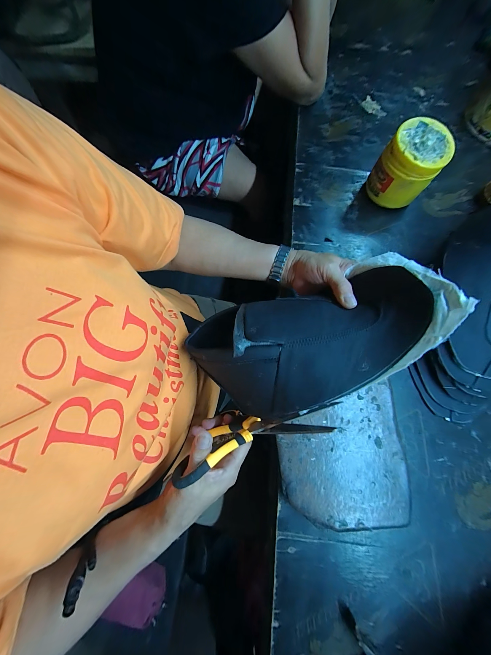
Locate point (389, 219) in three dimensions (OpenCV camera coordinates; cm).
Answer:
(26.8, -20.1, 41.8)

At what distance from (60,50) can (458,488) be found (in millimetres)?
1716

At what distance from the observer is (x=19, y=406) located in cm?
13.7

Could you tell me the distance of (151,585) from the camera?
42.4 cm

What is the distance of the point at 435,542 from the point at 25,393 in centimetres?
48.4

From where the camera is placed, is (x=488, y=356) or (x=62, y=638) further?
(x=488, y=356)

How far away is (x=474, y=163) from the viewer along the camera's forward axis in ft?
1.482

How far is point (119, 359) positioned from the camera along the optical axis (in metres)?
0.193

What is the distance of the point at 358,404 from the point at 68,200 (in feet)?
1.272

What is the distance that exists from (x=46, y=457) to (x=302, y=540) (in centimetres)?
31.9

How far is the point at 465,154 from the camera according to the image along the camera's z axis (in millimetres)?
455

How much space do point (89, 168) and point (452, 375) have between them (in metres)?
0.481

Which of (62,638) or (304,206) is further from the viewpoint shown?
(304,206)

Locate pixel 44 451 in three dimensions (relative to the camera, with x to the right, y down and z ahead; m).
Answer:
(-0.139, 0.086, 0.155)

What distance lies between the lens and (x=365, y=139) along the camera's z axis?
461 millimetres

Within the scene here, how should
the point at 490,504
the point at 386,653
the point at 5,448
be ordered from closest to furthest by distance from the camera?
the point at 5,448 → the point at 386,653 → the point at 490,504

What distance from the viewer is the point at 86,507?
177mm

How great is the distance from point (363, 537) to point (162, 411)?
0.314 metres

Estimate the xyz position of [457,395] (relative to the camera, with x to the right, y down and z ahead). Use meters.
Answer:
(0.307, 0.098, 0.326)

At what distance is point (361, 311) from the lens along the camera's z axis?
252 mm

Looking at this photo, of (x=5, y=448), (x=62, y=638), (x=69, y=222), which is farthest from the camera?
(x=62, y=638)

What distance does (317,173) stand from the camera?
17.49 inches
